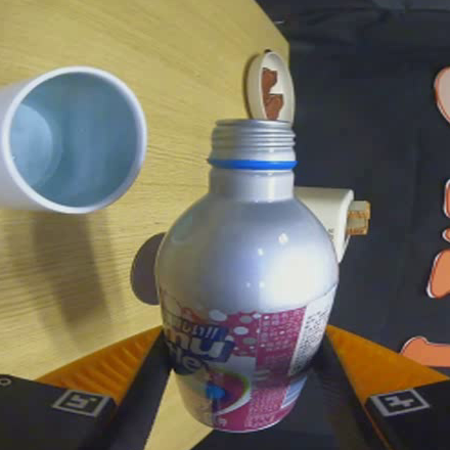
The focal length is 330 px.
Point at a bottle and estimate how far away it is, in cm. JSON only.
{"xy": [245, 254], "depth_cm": 9.7}
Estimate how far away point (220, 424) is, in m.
0.121
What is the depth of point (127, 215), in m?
0.292
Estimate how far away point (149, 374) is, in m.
0.104
